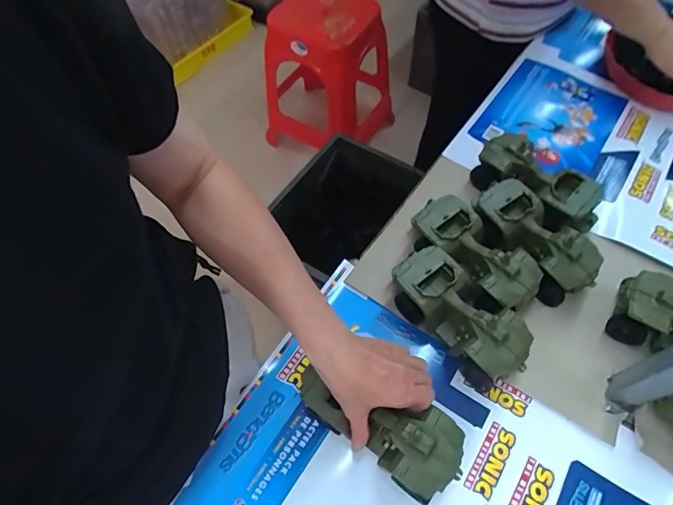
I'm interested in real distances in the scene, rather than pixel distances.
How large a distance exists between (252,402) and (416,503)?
0.216m

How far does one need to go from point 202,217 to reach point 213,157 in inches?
2.08

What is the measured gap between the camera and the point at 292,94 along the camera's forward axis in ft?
5.889

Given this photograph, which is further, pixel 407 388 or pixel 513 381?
pixel 513 381

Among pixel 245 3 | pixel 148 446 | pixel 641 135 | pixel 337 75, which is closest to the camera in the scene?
pixel 148 446

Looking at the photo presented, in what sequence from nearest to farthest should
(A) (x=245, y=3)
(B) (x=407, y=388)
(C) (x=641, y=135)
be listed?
(B) (x=407, y=388) → (C) (x=641, y=135) → (A) (x=245, y=3)

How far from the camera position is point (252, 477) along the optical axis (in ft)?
1.574

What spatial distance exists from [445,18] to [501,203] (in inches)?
19.16

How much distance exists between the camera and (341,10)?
131.7 cm

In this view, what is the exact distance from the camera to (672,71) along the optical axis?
0.653m

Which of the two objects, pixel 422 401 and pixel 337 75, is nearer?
pixel 422 401

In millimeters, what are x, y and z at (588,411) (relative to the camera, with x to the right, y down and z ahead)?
(301, 189, 494)

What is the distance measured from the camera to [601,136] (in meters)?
0.730

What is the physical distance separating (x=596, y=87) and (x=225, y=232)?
29.70 inches

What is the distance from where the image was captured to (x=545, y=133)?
2.377 feet

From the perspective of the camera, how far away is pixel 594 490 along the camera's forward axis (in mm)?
453

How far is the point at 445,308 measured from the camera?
0.521 meters

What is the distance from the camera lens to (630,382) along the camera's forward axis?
0.460m

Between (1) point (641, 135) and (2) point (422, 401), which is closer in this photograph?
(2) point (422, 401)

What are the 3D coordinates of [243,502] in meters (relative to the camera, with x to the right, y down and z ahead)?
(-0.099, 0.267, 0.467)

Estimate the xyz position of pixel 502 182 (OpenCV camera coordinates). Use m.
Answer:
(0.238, -0.101, 0.600)

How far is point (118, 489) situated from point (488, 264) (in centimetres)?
43.4

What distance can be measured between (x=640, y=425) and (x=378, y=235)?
40.8 centimetres
